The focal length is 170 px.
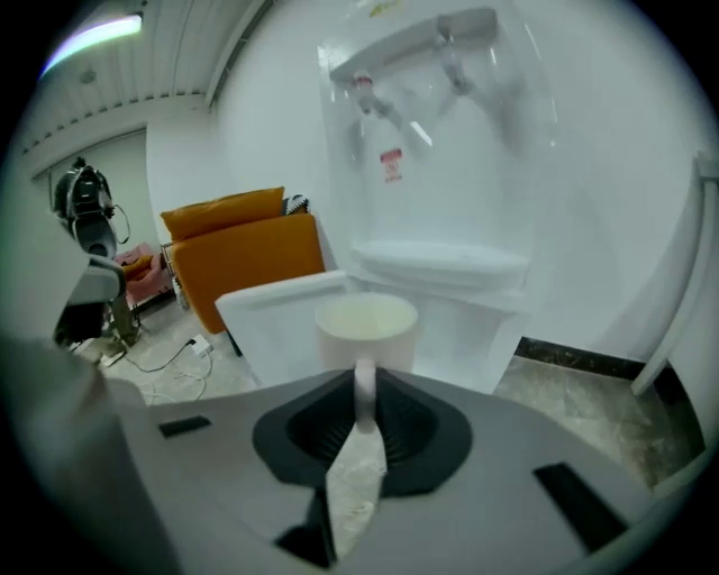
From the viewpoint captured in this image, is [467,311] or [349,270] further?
[349,270]

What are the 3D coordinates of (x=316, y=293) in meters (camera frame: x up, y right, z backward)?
(-0.014, -0.094, -0.337)

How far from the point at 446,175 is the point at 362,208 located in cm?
13.4

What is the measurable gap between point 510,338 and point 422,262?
0.186m

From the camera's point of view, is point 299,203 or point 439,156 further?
point 299,203

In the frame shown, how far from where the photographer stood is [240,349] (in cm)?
33.1

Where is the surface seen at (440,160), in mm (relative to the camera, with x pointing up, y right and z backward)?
(152, 94, -166)

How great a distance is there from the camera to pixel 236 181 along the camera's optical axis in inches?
57.34

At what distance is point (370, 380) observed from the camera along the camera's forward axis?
99mm

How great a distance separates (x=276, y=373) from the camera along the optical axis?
38.4cm

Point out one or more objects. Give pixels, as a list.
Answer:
- cup [366, 323]

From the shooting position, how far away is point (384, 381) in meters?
0.090

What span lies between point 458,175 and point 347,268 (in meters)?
0.226

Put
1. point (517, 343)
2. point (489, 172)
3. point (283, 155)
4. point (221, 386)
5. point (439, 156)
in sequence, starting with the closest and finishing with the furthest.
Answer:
point (489, 172) < point (439, 156) < point (517, 343) < point (221, 386) < point (283, 155)

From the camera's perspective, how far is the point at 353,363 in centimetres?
11.2

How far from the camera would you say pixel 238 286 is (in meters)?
0.639

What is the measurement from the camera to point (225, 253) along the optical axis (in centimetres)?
57.0

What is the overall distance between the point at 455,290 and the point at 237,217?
0.820 metres
